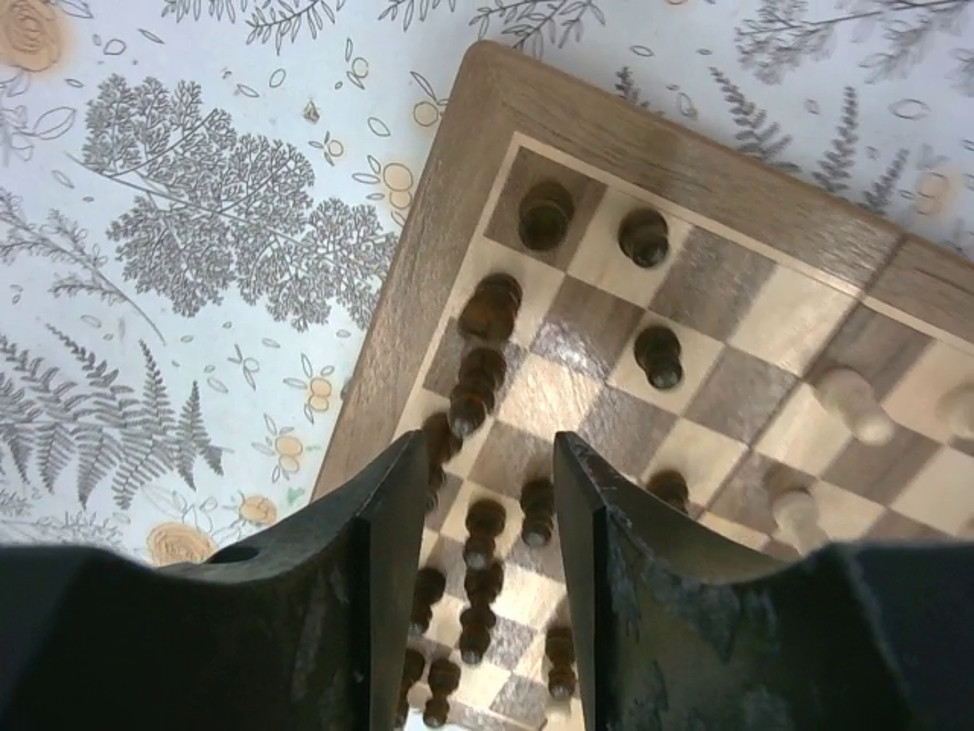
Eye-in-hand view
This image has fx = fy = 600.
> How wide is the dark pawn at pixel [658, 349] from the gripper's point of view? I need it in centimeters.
1.4 cm
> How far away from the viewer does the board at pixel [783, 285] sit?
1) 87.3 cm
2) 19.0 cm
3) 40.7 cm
2
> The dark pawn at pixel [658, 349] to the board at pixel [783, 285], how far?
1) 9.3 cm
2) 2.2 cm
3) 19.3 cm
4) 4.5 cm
4
